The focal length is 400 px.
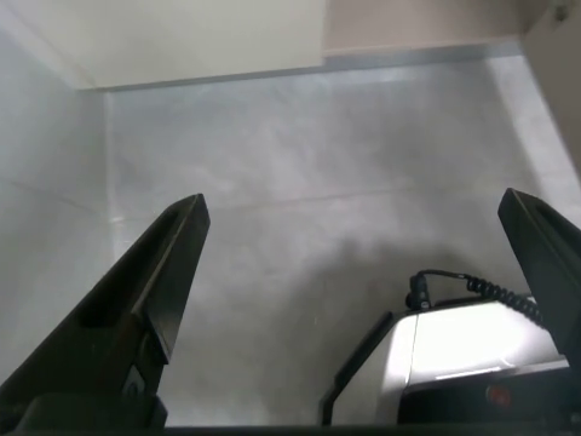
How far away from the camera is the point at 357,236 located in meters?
0.732

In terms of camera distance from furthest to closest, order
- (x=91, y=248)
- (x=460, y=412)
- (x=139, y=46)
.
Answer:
1. (x=91, y=248)
2. (x=139, y=46)
3. (x=460, y=412)

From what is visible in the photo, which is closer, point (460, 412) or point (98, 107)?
point (460, 412)

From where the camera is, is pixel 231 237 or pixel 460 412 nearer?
pixel 460 412

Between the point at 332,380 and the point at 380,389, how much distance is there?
24.1cm

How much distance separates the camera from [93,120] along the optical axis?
722 mm

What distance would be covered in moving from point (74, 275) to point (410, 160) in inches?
23.92

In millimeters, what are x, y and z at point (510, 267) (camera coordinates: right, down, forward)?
(412, 92, 710)

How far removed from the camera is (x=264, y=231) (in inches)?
29.05

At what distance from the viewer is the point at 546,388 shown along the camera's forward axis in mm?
466

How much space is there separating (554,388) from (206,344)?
53.7cm

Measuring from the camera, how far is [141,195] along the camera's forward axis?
74.8 cm

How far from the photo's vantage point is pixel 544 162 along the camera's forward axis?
0.747m

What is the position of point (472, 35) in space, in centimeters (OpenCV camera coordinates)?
(30.7, -30.9, 64.6)

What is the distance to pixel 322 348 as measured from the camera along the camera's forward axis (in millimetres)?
703

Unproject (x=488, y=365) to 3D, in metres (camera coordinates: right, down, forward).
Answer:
(0.248, 0.185, 0.474)

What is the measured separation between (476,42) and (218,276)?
0.605 meters

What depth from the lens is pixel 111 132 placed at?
0.757m

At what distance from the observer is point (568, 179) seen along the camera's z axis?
740 mm

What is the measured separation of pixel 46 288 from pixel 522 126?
0.869m

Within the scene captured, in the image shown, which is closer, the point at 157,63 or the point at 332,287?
the point at 157,63

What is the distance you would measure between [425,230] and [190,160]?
0.458 metres

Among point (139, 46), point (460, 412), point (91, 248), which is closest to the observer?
point (460, 412)
